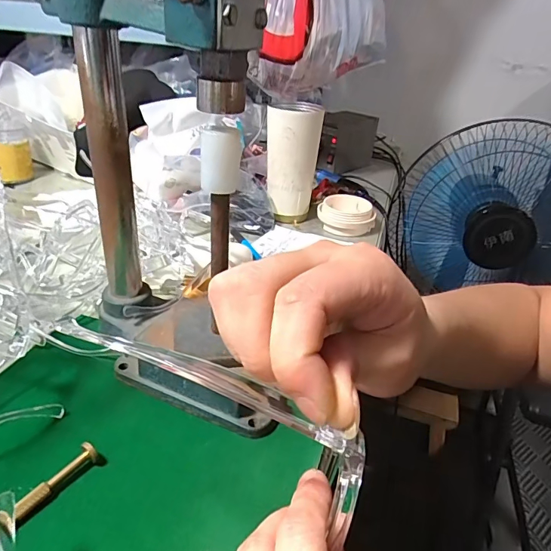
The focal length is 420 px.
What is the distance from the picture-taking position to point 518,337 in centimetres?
31.8

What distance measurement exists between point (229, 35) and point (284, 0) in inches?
17.55

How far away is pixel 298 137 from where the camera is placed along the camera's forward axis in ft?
1.921

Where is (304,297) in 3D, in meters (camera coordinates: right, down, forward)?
(0.010, 0.007, 0.140)

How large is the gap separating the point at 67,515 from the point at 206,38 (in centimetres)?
29.3

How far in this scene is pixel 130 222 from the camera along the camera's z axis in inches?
14.05

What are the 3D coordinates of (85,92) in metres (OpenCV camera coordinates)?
(-0.133, -0.129, 0.298)

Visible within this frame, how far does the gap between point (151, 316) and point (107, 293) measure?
0.044 m

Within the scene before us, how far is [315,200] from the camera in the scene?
2.391 ft

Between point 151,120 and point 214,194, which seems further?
point 151,120

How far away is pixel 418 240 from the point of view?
2.457 ft

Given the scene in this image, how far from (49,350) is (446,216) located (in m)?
0.607

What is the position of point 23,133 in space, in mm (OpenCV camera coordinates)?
(-436, -246, 733)

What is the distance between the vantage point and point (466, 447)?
31.76 inches

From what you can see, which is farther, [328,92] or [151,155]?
[328,92]

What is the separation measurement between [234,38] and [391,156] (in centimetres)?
88.2

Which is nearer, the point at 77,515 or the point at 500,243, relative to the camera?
the point at 77,515

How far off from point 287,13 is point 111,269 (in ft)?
1.483

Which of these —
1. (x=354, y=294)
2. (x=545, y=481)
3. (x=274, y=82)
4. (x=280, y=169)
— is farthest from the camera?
(x=545, y=481)

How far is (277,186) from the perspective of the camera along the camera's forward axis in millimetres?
633

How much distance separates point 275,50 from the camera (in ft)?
2.064

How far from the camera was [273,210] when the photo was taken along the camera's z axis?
0.669 meters

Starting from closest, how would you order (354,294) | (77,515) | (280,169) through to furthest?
(354,294) < (77,515) < (280,169)
